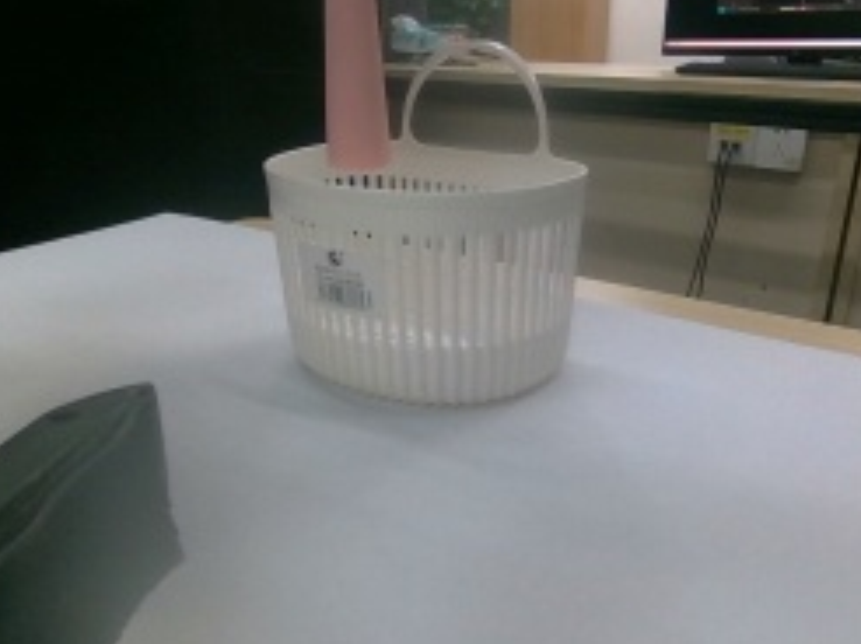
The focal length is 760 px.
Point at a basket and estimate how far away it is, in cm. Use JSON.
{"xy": [428, 243], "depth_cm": 31.5}
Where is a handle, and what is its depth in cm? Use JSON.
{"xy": [460, 47], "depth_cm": 38.9}
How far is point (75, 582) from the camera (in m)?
0.072
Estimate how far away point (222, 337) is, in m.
0.431
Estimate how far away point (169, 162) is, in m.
1.365
